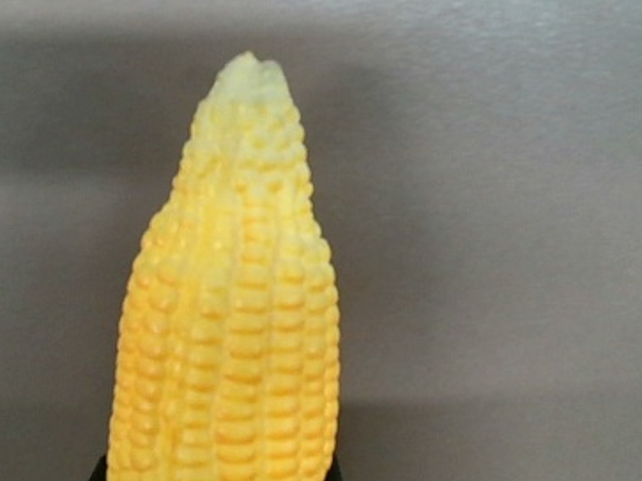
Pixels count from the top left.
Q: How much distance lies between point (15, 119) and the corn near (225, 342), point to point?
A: Approximately 7.0 cm.
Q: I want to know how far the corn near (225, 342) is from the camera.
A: Depth: 12.1 cm.
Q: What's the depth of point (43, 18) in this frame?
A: About 13.8 cm.
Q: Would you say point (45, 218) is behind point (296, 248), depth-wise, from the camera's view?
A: Yep.
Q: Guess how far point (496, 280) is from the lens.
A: Looks like 15.9 cm.
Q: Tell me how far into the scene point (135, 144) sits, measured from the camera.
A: It's roughly 14.7 cm from the lens.
